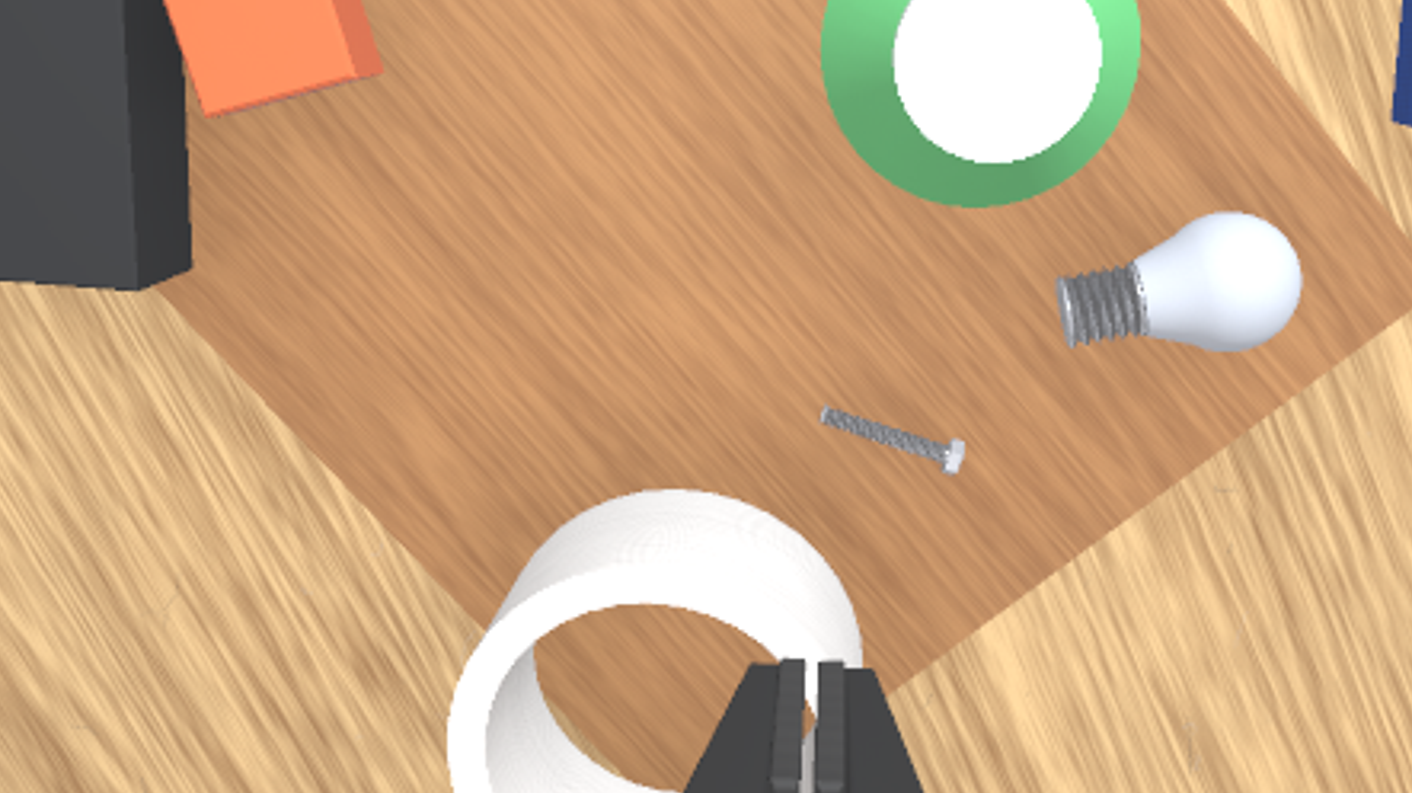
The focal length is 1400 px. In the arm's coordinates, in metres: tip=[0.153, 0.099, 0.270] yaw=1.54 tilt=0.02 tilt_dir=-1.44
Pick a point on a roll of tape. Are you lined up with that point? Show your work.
Roll of tape: at (519, 743)
Going straight down, the gripper lands at: (846, 277)
Offset right in the image ≈ -0.073 m
Offset up in the image ≈ -0.113 m
Image right, in the arm's axes = (cos(yaw), sin(yaw)) = (cos(1.54), sin(1.54)) = (0.031, 1.000)
Image up, in the arm's axes = (-sin(yaw), cos(yaw)) = (-1.000, 0.031)
Move = offset right × image right + offset up × image up = -0.073 × (0.031, 1.000) + (-0.113) × (-1.000, 0.031) = (0.111, -0.077) m
Target = tip + move = (0.153, 0.099) + (0.111, -0.077) = (0.264, 0.022) m
Distance to move = √(0.111² + (-0.077)²) = 0.135 m
Lined up (within 0.02 m)? 0.135 ≥ 0.02, so no
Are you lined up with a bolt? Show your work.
Bolt: at (899, 439)
Going straight down, the gripper lands at: (846, 277)
Offset right in the image ≈ 0.015 m
Offset up in the image ≈ -0.037 m
Image right, in the arm's axes = (cos(yaw), sin(yaw)) = (cos(1.54), sin(1.54)) = (0.031, 1.000)
Image up, in the arm's axes = (-sin(yaw), cos(yaw)) = (-1.000, 0.031)
Move = offset right × image right + offset up × image up = 0.015 × (0.031, 1.000) + (-0.037) × (-1.000, 0.031) = (0.037, 0.014) m
Target = tip + move = (0.153, 0.099) + (0.037, 0.014) = (0.190, 0.113) m
Distance to move = √(0.037² + 0.014²) = 0.040 m
Lined up (within 0.02 m)? 0.040 ≥ 0.02, so no
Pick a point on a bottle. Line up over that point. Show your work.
Bottle: at (979, 46)
Going straight down, the gripper lands at: (846, 277)
Offset right in the image ≈ 0.019 m
Offset up in the image ≈ 0.059 m
Image right, in the arm's axes = (cos(yaw), sin(yaw)) = (cos(1.54), sin(1.54)) = (0.031, 1.000)
Image up, in the arm's axes = (-sin(yaw), cos(yaw)) = (-1.000, 0.031)
Move = offset right × image right + offset up × image up = 0.019 × (0.031, 1.000) + 0.059 × (-1.000, 0.031) = (-0.058, 0.021) m
Target = tip + move = (0.153, 0.099) + (-0.058, 0.021) = (0.095, 0.120) m
Distance to move = √((-0.058)² + 0.021²) = 0.062 m
Lined up to begin with (within 0.02 m)? 0.062 ≥ 0.02, so no
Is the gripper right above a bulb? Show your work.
Bulb: at (1193, 289)
Going straight down, the gripper lands at: (846, 277)
Offset right in the image ≈ 0.074 m
Offset up in the image ≈ 0.007 m
Image right, in the arm's axes = (cos(yaw), sin(yaw)) = (cos(1.54), sin(1.54)) = (0.031, 1.000)
Image up, in the arm's axes = (-sin(yaw), cos(yaw)) = (-1.000, 0.031)
Move = offset right × image right + offset up × image up = 0.074 × (0.031, 1.000) + 0.007 × (-1.000, 0.031) = (-0.005, 0.074) m
Target = tip + move = (0.153, 0.099) + (-0.005, 0.074) = (0.148, 0.173) m
Distance to move = √((-0.005)² + 0.074²) = 0.074 m
Lined up (within 0.02 m)? 0.074 ≥ 0.02, so no
